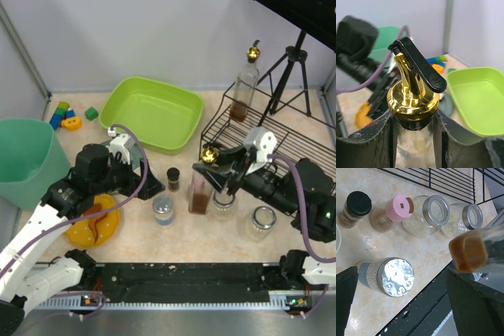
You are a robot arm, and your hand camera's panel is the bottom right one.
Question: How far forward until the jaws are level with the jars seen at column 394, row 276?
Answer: 1.2 inches.

